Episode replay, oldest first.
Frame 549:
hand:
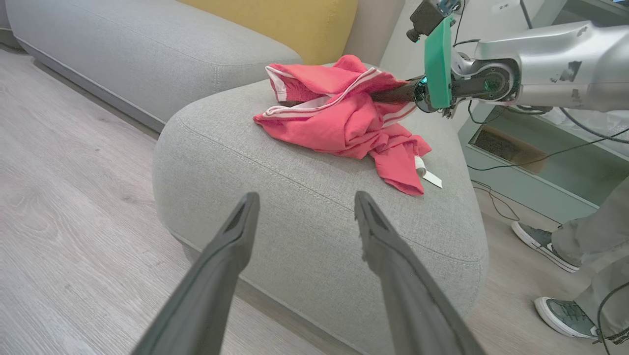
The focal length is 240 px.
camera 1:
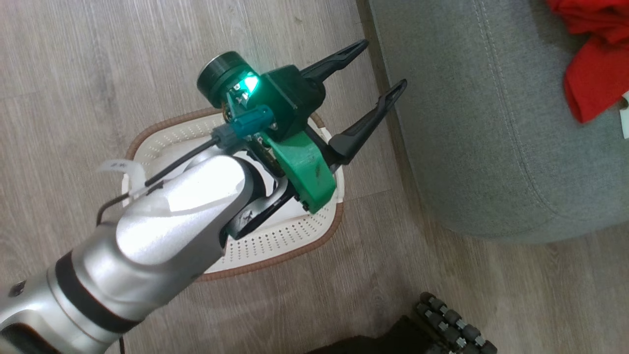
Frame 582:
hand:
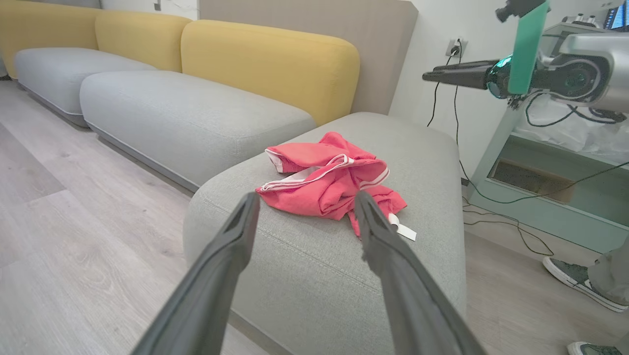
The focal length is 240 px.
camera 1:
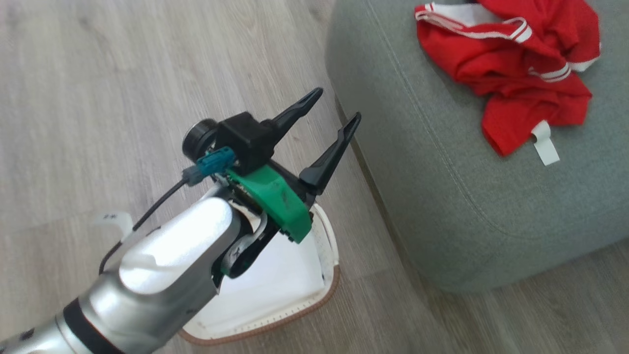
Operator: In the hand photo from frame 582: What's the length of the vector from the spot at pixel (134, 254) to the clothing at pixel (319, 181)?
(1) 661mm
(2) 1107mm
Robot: 1
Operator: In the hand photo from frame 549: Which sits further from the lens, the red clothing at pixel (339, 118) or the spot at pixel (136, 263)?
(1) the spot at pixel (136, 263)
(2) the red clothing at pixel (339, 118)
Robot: 1
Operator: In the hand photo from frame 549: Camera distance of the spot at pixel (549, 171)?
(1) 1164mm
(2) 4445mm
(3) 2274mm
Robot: 1
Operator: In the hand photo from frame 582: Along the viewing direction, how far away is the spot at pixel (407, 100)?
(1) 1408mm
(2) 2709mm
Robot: 1
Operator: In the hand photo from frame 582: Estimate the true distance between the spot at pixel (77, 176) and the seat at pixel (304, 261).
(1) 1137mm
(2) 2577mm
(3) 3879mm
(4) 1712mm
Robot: 1
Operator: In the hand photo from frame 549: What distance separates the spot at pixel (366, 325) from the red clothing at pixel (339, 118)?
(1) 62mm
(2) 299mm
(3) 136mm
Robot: 2
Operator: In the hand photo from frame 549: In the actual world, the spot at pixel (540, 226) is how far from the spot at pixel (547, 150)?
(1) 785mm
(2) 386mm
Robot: 2
